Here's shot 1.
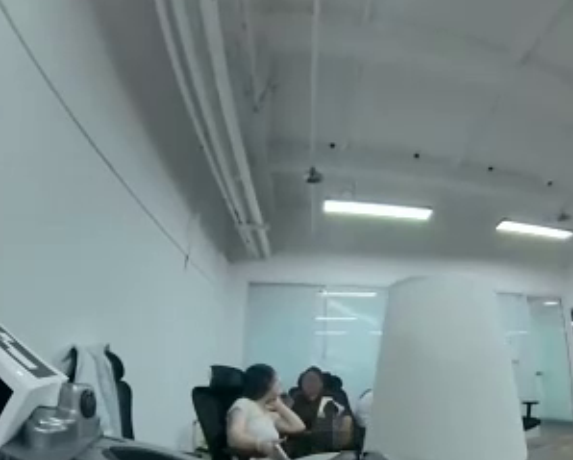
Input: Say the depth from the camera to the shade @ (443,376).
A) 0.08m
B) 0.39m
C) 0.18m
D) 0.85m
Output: C)
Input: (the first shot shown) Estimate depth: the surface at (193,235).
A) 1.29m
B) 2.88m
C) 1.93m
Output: B)
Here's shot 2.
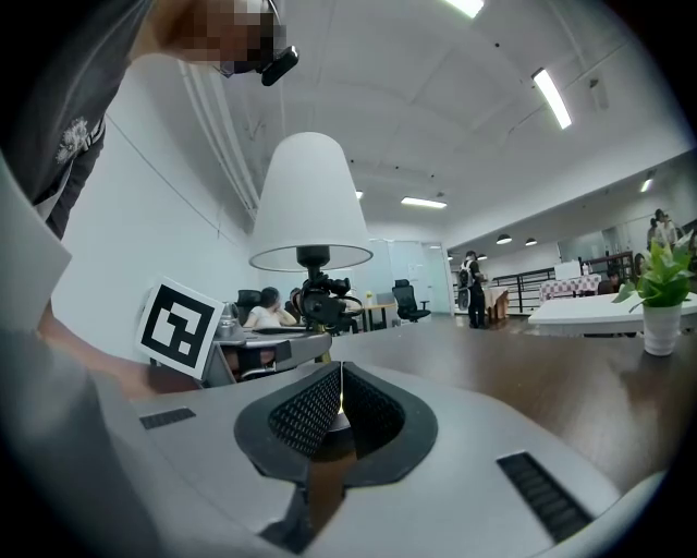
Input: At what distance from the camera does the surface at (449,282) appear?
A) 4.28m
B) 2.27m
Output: A)
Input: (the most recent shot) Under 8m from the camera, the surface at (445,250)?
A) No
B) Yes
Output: B)
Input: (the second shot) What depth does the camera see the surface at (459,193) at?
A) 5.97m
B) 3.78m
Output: B)
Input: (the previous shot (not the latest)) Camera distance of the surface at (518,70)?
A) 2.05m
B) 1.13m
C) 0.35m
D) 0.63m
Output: A)
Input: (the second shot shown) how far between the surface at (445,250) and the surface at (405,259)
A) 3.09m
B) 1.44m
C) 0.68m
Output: B)
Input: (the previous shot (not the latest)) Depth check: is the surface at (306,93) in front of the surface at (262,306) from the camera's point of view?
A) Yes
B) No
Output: A)
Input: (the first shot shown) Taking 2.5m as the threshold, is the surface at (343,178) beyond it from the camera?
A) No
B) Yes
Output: B)
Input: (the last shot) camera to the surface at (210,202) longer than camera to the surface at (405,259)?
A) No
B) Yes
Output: A)
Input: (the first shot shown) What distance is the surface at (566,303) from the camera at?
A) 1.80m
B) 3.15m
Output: B)
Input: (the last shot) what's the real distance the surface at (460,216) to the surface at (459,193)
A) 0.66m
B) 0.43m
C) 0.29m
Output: A)
